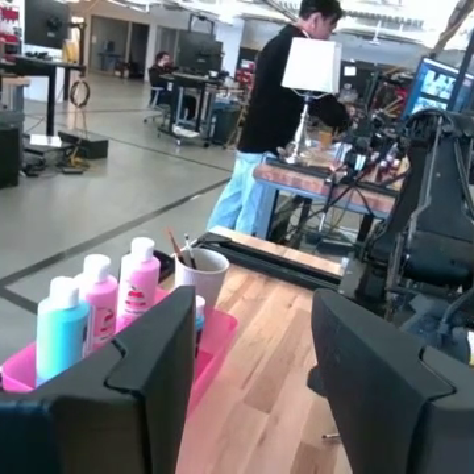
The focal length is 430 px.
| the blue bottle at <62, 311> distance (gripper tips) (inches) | 13.7 |
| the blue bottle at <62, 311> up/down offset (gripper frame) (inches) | 5.9 down |
